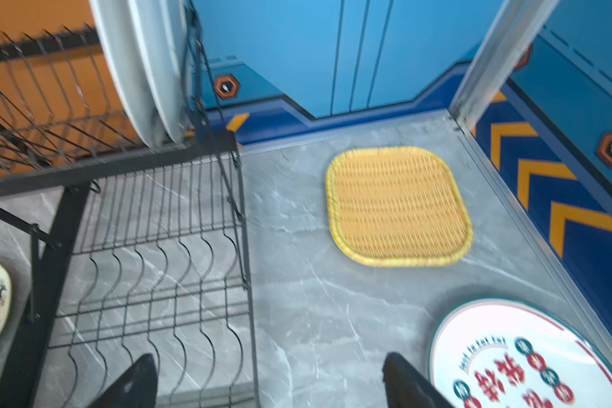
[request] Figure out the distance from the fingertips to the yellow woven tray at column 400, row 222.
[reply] ~38.3 cm
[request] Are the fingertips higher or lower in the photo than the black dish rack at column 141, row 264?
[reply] lower
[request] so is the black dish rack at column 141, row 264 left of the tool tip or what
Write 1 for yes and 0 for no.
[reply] 1
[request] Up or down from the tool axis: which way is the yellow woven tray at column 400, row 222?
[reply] down
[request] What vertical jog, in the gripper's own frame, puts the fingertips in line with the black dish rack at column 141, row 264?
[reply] down: 17.2 cm
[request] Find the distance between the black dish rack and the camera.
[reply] ~43.4 cm
